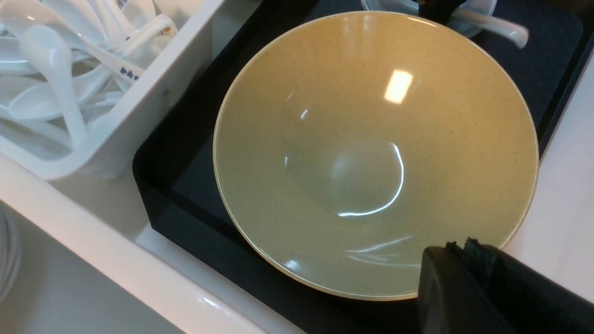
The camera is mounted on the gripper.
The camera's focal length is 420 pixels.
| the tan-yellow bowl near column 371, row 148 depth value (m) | 0.370 |
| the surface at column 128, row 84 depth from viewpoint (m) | 0.380 |
